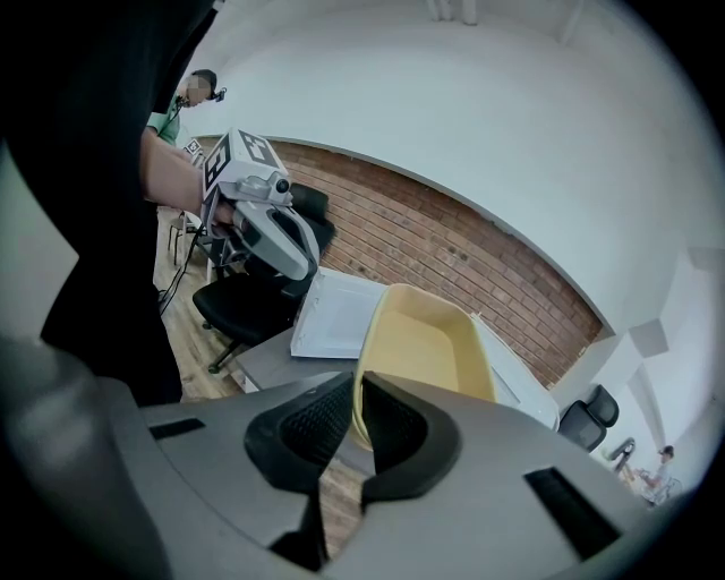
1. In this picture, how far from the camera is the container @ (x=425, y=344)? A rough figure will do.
roughly 7 in
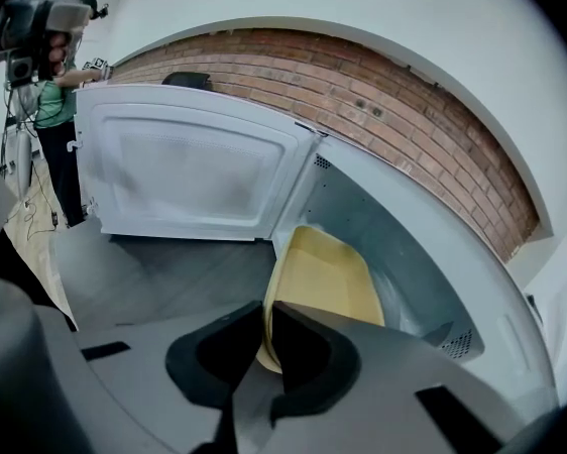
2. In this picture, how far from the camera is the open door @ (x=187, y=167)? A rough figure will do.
roughly 8 in
